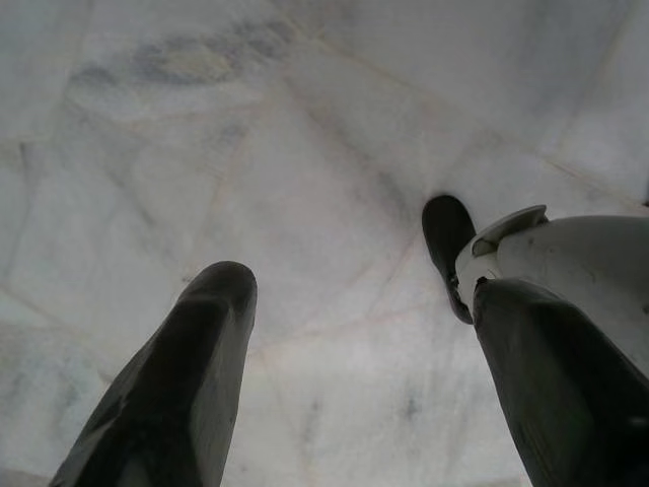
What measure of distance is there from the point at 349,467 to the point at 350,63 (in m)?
0.653

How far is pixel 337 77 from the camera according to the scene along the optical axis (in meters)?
0.609

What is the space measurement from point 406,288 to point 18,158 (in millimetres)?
712

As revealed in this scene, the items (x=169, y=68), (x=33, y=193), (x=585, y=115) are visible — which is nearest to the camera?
(x=585, y=115)

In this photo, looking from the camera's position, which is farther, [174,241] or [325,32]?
[174,241]

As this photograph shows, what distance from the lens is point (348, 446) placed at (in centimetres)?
69.0

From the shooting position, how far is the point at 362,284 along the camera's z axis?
2.120 ft

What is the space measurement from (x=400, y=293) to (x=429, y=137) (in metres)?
0.240

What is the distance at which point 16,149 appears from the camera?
728 millimetres

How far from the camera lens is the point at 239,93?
25.08 inches

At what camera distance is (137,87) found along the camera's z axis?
669 millimetres

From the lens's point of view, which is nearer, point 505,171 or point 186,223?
point 505,171

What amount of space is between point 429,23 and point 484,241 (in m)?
0.383

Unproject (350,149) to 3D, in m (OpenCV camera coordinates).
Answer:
(0.039, -0.142, 0.619)

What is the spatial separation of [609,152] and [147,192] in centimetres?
70.7

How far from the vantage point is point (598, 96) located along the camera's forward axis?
0.559m

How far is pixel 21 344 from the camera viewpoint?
77.9 cm

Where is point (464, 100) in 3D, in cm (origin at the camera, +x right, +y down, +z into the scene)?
(20.2, -20.5, 58.6)

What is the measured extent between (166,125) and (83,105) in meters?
0.159

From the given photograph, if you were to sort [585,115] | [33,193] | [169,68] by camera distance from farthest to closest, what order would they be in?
[33,193] > [169,68] > [585,115]

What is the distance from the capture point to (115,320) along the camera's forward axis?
0.733m

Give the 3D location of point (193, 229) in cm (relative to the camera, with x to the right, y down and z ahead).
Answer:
(-21.8, -2.3, 68.1)
